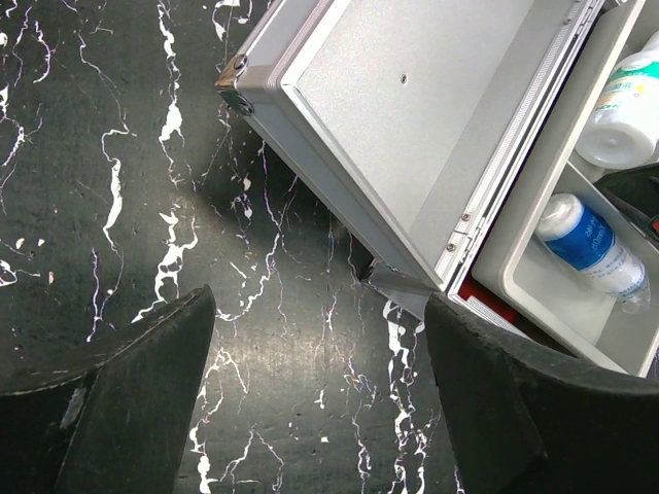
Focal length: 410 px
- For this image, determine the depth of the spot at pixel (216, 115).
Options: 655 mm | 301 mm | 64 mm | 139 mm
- 301 mm
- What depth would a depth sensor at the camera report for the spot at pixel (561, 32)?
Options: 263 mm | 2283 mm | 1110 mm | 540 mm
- 263 mm
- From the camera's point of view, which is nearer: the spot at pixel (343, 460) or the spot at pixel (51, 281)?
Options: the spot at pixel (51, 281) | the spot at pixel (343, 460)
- the spot at pixel (51, 281)
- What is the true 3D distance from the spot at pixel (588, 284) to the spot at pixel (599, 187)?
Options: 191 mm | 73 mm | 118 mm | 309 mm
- 73 mm
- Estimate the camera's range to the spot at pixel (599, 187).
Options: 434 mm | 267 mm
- 267 mm
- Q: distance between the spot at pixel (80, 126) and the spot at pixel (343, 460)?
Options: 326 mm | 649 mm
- 326 mm
